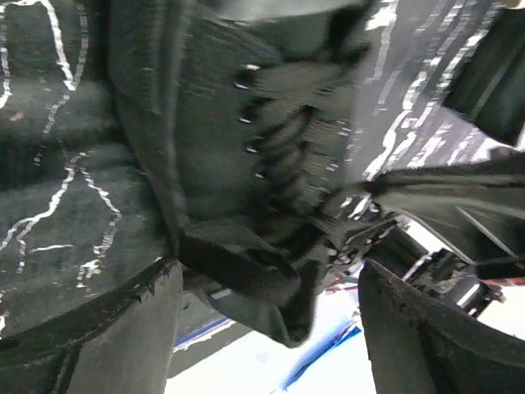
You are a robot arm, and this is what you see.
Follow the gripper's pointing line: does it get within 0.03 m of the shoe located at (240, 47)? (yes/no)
no

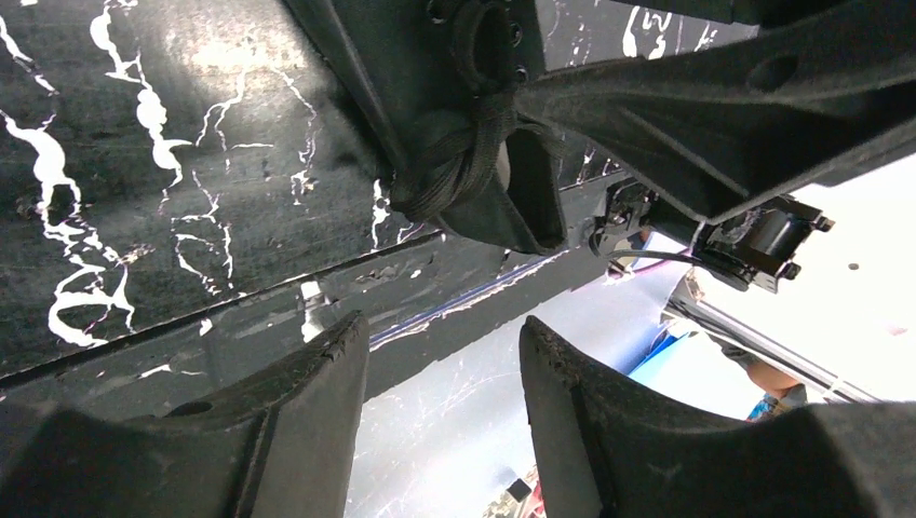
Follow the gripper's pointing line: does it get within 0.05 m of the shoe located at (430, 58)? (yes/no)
yes

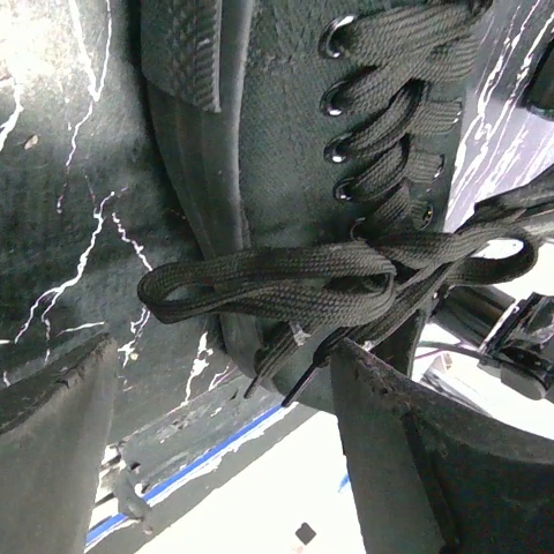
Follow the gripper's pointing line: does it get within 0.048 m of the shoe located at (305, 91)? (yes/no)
no

